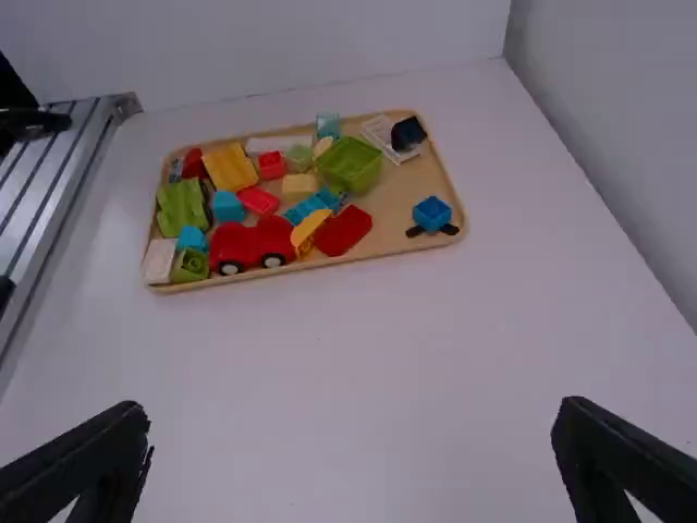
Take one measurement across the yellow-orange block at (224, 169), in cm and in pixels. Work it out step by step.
Physical size ~ 5.9 cm
Edge pixels: (209, 175), (251, 160)
Apparent size = sqrt((251 - 209)**2 + (175 - 160)**2) = 45 px
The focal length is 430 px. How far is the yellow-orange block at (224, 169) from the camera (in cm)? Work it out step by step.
Distance = focal length * physical size / apparent size = 430 * 5.9 / 45 = 56.4 cm
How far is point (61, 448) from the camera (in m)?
0.070
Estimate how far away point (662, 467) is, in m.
0.063
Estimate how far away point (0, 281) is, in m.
0.448
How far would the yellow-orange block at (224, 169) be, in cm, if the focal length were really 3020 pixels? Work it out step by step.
Distance = focal length * physical size / apparent size = 3020 * 5.9 / 45 = 396.0 cm
